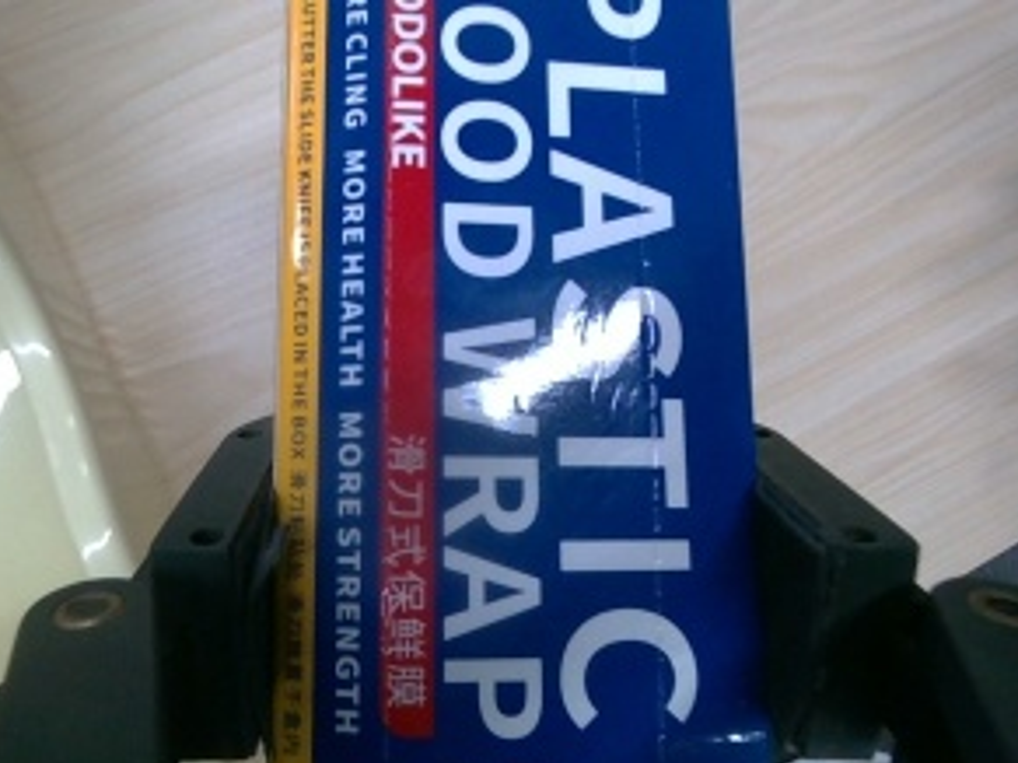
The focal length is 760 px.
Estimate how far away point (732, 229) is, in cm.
9.2
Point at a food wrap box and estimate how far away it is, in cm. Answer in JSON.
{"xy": [519, 642], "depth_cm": 8.2}
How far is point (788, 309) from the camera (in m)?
0.362
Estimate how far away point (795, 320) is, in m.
0.363
